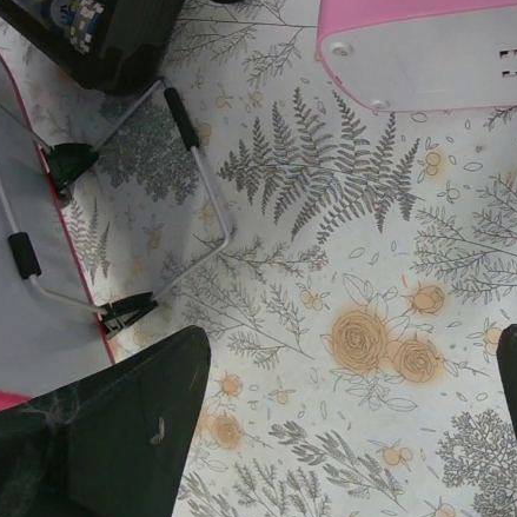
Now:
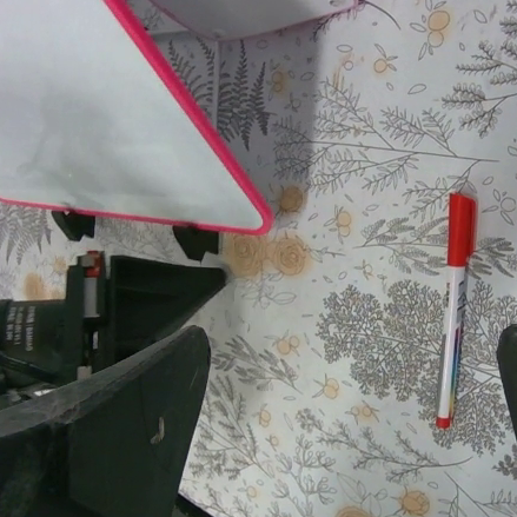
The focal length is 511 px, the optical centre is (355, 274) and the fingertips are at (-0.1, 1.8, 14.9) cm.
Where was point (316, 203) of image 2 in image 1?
[461, 310]
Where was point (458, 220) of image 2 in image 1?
out of view
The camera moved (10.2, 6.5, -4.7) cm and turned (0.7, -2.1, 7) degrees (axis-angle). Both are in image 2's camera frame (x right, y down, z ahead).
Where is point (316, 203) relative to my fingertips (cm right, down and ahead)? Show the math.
Same point in image 1: (461, 310)
Lens distortion: small
With the camera's turn undone = (461, 310) rotated by (-0.7, 2.1, -7) degrees = (485, 302)
Shift in x = 485 − 316 = 169 px
Pixels from centre = 485 − 355 = 130 px
Depth = (focal length × move right − pixels from centre × move ahead) / shift = (511 × 10.2 − 130 × (-4.7)) / 169 = (5212.2 − (-611)) / 169 = 5823.2 / 169 = 34.5 cm
Right of the camera = (x − centre x) × depth / focal length = (316 − 355) × 34.5 / 511 = -2.6 cm
Down from the camera = (y − centre y) × depth / focal length = (203 − 274) × 34.5 / 511 = -4.8 cm
Offset = (right, down, depth) − fingertips = (-2.6, -4.8, 34.5) − (-0.1, 1.8, 14.9) = (-2.5, -6.6, 19.6) cm
Between the fingers? no
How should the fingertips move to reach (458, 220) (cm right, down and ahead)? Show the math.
Same point in image 1: out of view, so can't triangulate
Depth by eye ≈ 28.9 cm
Right of the camera = (x − centre x) × depth / focal length = (458 − 355) × 28.9 / 511 = 5.8 cm
Down from the camera = (y − centre y) × depth / focal length = (220 − 274) × 28.9 / 511 = -3.1 cm
Offset = (right, down, depth) − fingertips = (5.8, -3.1, 28.9) − (-0.1, 1.8, 14.9) = (5.9, -4.9, 14.0) cm
Between the fingers? no
